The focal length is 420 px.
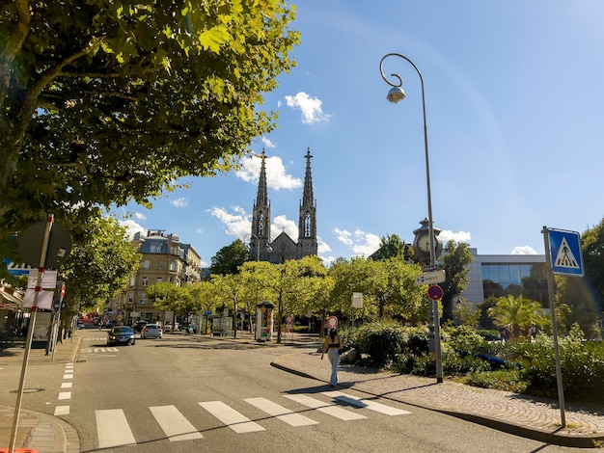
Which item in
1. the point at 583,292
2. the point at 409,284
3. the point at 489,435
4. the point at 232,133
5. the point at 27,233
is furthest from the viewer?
the point at 583,292

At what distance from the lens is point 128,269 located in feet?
101

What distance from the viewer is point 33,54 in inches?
233

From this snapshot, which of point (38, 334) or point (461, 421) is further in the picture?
point (38, 334)

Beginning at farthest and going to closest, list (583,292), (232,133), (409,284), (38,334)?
(583,292), (409,284), (38,334), (232,133)

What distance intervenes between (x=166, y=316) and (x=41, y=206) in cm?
7813

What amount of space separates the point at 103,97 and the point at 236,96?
2.67 metres

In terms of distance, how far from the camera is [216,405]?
28.4 feet

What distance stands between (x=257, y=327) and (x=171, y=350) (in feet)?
38.0

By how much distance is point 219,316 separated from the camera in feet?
165

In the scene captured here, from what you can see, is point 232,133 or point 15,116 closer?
point 15,116

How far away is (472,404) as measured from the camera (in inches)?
343

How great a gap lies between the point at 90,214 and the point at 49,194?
2.14 metres

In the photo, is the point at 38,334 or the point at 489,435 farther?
the point at 38,334

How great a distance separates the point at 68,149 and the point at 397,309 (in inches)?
1034

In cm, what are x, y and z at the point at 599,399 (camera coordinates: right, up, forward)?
(617, -359, 871)

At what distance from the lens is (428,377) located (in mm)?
12797

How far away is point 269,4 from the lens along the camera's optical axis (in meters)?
5.75

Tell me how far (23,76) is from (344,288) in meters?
27.1

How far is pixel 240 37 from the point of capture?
17.5ft

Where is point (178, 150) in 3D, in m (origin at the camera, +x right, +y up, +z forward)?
(-2.26, 1.39, 7.73)

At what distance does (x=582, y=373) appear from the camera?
903 cm

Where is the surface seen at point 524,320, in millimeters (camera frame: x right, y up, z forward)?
(17050, -7212, 32219)
